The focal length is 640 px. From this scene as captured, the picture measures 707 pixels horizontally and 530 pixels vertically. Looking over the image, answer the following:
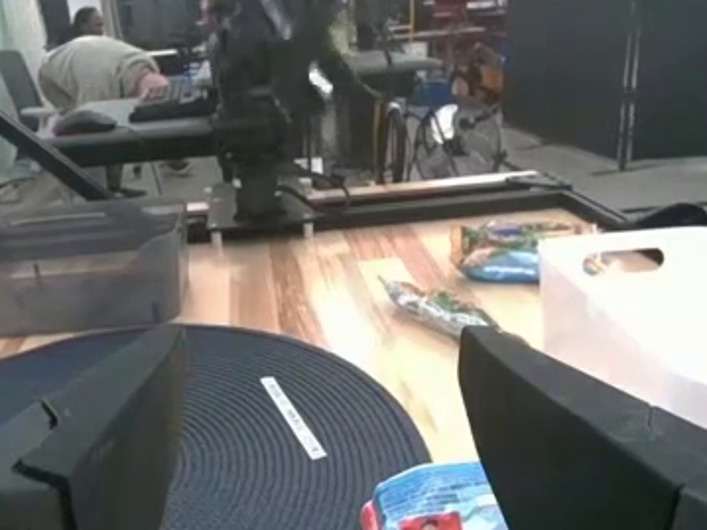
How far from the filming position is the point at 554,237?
0.657 m

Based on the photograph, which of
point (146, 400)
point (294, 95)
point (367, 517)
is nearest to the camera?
point (146, 400)

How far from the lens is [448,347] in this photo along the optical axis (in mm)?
502

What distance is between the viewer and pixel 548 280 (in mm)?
455

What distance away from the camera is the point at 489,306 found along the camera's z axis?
1.854 ft

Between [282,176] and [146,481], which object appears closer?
[146,481]

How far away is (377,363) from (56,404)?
16.47 inches

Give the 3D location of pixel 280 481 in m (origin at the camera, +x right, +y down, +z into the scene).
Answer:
(-0.042, 0.122, 0.362)

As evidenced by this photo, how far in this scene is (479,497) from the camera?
31.7 centimetres

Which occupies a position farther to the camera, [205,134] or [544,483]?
[205,134]

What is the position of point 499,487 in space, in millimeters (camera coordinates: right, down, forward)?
(21, 32, 97)

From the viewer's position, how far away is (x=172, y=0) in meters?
3.915

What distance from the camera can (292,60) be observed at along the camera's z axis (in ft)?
1.864

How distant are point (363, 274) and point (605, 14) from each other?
4300mm

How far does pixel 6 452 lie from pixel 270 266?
61.2 centimetres

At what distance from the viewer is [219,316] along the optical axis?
562 mm

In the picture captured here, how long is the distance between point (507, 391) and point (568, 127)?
492.2 centimetres

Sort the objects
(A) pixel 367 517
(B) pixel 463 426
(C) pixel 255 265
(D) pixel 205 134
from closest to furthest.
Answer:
1. (A) pixel 367 517
2. (B) pixel 463 426
3. (C) pixel 255 265
4. (D) pixel 205 134

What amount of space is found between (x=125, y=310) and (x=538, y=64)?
184.39 inches

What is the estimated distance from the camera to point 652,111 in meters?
4.307

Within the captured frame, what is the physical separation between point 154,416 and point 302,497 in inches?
11.36

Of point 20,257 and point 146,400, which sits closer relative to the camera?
point 146,400

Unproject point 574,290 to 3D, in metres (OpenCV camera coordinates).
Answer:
(0.134, 0.015, 0.417)
